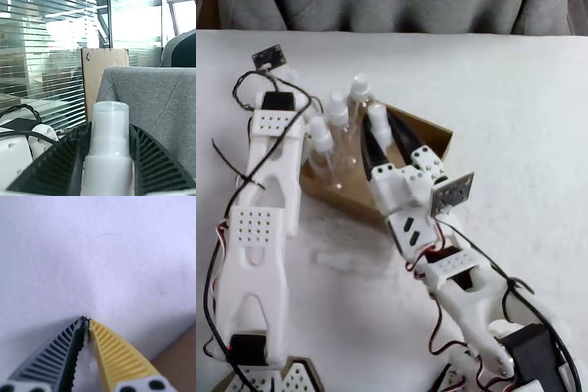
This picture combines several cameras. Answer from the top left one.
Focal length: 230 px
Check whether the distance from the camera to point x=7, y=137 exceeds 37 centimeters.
No.

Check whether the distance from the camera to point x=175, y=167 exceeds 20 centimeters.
No.

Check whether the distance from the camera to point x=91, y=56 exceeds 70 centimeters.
Yes.

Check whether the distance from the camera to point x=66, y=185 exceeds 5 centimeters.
Yes.

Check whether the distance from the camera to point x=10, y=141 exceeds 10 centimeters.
Yes.

